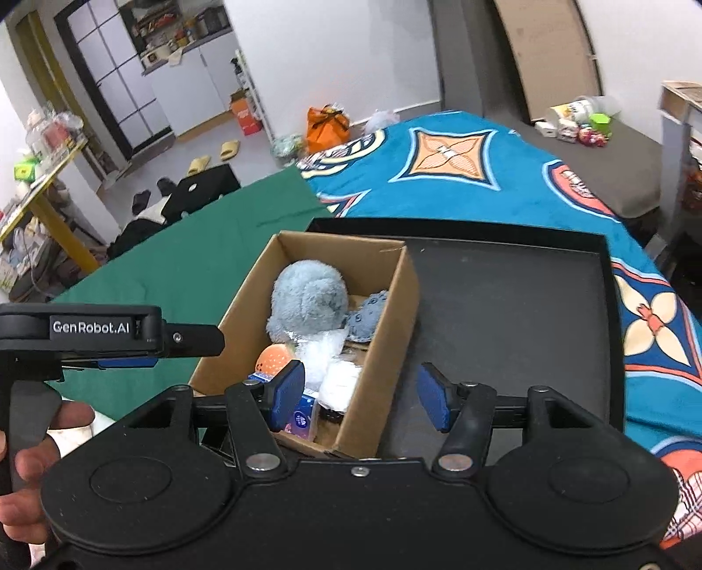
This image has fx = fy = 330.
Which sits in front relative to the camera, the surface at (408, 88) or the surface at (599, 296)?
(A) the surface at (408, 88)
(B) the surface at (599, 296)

B

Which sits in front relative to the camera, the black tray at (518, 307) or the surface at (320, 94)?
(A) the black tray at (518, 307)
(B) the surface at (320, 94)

A

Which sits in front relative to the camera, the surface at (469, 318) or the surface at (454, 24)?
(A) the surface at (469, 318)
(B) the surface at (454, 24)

A

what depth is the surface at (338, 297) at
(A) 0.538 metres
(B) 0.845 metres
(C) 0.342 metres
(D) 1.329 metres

C

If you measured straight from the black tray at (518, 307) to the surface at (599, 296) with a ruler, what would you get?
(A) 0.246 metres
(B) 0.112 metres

B

